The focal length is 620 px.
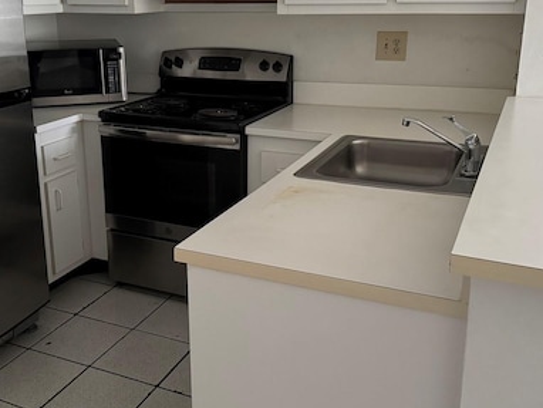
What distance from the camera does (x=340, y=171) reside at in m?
2.27

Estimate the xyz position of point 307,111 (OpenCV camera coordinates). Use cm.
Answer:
(16, -43, 290)

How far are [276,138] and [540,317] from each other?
168 cm

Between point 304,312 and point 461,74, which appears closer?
point 304,312

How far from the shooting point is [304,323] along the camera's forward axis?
4.36 feet

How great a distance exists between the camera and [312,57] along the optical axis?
9.95 feet

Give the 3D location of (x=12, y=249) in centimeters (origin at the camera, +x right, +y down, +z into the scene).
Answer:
(-103, 18, 240)

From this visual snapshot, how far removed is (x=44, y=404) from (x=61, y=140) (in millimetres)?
1193

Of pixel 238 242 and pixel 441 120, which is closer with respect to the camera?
pixel 238 242

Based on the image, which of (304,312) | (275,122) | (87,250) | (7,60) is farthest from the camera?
(87,250)

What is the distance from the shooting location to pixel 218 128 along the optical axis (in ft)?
8.54

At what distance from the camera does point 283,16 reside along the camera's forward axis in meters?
3.02

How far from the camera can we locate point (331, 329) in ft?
4.29

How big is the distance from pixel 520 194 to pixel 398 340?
0.36 m

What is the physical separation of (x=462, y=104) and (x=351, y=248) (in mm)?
1706

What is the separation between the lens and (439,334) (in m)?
1.23

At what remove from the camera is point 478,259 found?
3.17 feet

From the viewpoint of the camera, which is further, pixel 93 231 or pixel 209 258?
pixel 93 231

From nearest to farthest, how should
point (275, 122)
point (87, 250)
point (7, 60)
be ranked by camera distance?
point (7, 60) → point (275, 122) → point (87, 250)

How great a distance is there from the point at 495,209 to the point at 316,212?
52cm

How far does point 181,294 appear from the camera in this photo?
299 cm

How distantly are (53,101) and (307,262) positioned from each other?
82.1 inches

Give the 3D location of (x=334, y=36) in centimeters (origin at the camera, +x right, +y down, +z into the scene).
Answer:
(30, -80, 297)
